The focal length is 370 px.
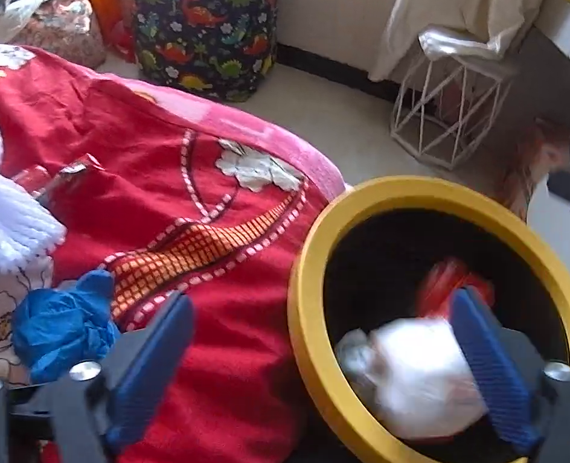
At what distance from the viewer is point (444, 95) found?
4.162 ft

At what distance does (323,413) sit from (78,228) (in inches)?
7.95

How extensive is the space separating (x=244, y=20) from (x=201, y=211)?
0.96m

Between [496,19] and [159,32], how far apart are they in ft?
3.48

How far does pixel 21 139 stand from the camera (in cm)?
24.5

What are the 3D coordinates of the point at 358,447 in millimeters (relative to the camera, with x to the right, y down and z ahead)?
(35, 113, 167)

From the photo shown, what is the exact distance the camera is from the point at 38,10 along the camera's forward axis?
87.1 centimetres

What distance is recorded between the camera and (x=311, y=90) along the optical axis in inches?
54.32

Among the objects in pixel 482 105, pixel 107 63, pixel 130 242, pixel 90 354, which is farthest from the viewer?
pixel 107 63

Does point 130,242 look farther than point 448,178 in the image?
No

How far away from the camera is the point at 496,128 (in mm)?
1240

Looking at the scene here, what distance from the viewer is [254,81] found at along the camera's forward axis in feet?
4.01

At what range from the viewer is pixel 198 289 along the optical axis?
23.0 centimetres

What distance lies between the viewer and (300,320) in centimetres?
20.5

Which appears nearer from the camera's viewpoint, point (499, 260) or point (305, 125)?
point (499, 260)

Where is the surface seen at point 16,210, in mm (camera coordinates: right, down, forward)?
(-162, -9, 181)

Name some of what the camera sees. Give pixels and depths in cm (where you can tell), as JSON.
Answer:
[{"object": "yellow-rimmed bin", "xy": [319, 241], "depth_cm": 24.8}, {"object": "white wad", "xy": [415, 378]}]

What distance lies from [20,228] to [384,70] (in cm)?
128.4
